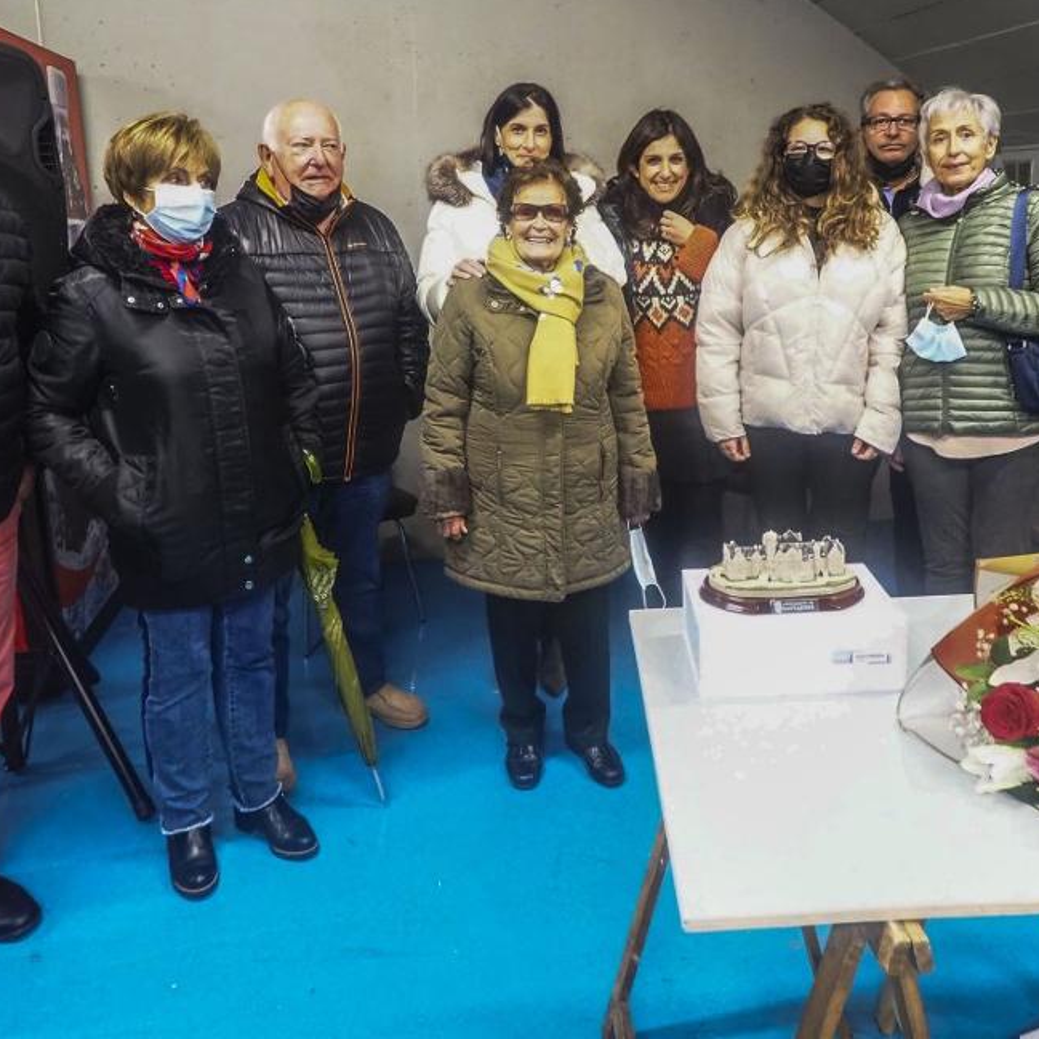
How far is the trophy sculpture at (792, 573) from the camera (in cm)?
164.6
